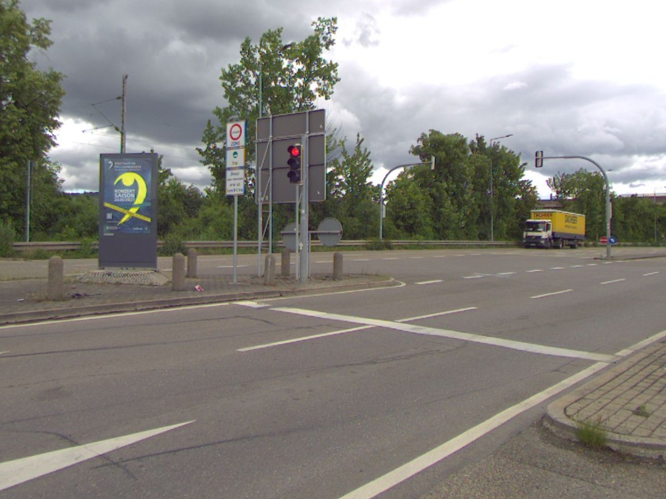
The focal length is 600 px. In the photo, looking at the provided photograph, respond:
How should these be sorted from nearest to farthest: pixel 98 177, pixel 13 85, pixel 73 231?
pixel 98 177
pixel 13 85
pixel 73 231

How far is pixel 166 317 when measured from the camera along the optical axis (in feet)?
29.4

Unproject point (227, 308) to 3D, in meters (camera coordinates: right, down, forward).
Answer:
(-1.81, 0.97, 10.14)

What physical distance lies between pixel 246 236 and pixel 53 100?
41.9 ft

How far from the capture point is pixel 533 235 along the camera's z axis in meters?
68.7

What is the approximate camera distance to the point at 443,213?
56.7m

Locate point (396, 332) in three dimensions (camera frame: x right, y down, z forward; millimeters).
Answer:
(849, 1107, 8676)

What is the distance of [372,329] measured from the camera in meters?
8.80

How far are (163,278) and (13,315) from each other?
473 cm

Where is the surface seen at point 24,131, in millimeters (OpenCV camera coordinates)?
(-12428, -4570, 22681)

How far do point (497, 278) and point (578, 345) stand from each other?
9.81 metres

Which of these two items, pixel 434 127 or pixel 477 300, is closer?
pixel 477 300

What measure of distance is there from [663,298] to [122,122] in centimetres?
2808

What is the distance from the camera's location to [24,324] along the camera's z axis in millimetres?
7930

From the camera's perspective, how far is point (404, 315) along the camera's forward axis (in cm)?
1029

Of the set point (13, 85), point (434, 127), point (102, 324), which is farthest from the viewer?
point (434, 127)

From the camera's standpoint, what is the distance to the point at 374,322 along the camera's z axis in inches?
366

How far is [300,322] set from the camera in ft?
29.8

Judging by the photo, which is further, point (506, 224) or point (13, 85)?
point (506, 224)

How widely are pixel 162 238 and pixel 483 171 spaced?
4231cm

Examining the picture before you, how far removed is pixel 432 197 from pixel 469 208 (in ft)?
26.3

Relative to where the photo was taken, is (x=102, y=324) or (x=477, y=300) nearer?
(x=102, y=324)

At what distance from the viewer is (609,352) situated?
787cm
